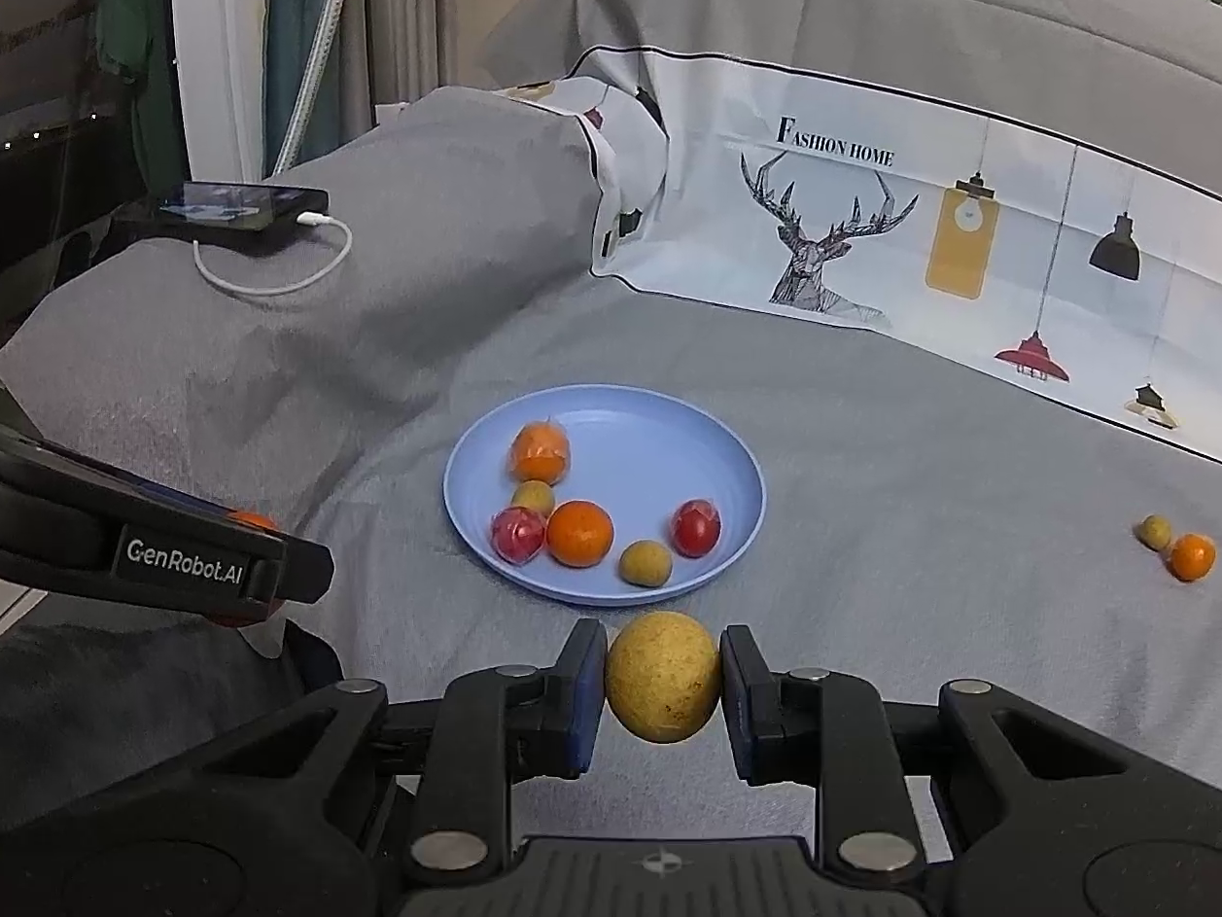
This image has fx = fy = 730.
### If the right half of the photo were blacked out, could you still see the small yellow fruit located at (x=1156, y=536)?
no

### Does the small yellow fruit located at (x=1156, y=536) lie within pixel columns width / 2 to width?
yes

